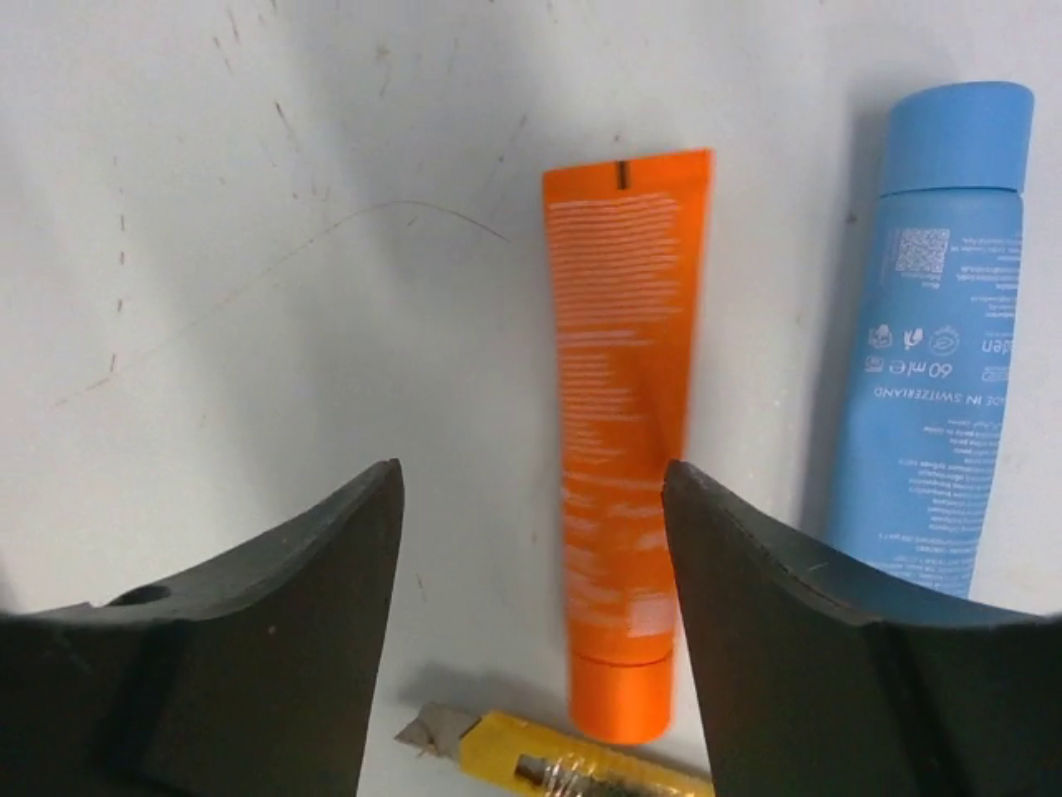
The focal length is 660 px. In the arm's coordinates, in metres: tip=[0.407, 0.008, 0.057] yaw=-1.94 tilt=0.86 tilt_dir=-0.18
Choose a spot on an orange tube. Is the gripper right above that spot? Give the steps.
Orange tube: pixel (619, 449)
Going straight down, the gripper lands at: (558, 438)
Gap right in the picture ≈ 0.019 m
Gap up in the picture ≈ 0.000 m
Picture right, in the arm's axes = (cos(yaw), sin(yaw)) = (cos(-1.94), sin(-1.94)) = (-0.361, -0.933)
Picture up, in the arm's axes = (-sin(yaw), cos(yaw)) = (0.933, -0.361)
Move = gap right × picture right + gap up × picture up = 0.019 × (-0.361, -0.933) + 0.000 × (0.933, -0.361) = (-0.007, -0.018) m
New position = tip + move = (0.407, 0.008) + (-0.007, -0.018) = (0.400, -0.010) m
Length of the move = √((-0.007)² + (-0.018)²) = 0.019 m
Lined up (within 0.02 m)? 0.019 < 0.02, so yes
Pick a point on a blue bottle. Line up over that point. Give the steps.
Blue bottle: pixel (931, 332)
Going straight down, the gripper lands at: (558, 438)
Gap right in the picture ≈ 0.090 m
Gap up in the picture ≈ 0.030 m
Picture right, in the arm's axes = (cos(yaw), sin(yaw)) = (cos(-1.94), sin(-1.94)) = (-0.361, -0.933)
Picture up, in the arm's axes = (-sin(yaw), cos(yaw)) = (0.933, -0.361)
Move = gap right × picture right + gap up × picture up = 0.090 × (-0.361, -0.933) + 0.030 × (0.933, -0.361) = (-0.004, -0.095) m
New position = tip + move = (0.407, 0.008) + (-0.004, -0.095) = (0.403, -0.087) m
Length of the move = √((-0.004)² + (-0.095)²) = 0.095 m
Already lined up (within 0.02 m)? 0.095 ≥ 0.02, so no
